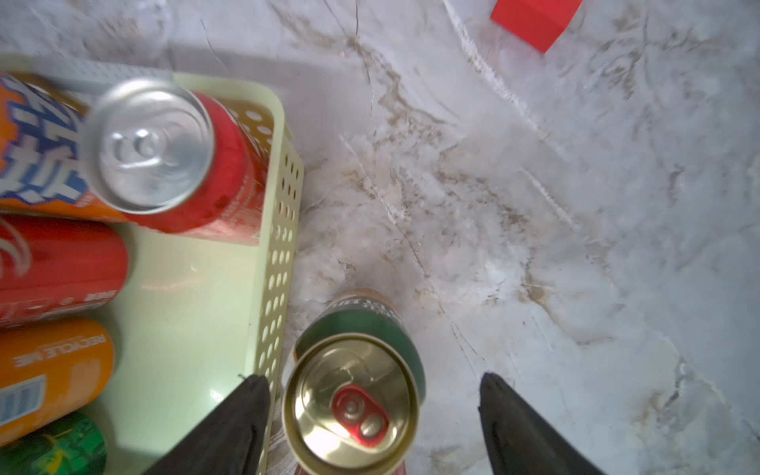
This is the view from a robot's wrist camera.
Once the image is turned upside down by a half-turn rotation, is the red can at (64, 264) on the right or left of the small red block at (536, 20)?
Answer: right
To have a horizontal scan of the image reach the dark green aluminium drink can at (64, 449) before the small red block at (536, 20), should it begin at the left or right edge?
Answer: left
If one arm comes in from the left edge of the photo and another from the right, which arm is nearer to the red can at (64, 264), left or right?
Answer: left
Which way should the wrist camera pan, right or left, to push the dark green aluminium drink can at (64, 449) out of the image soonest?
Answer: right
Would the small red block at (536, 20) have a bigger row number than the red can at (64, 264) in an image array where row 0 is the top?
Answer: no
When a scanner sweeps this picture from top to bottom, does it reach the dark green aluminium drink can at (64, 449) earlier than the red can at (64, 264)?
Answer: no
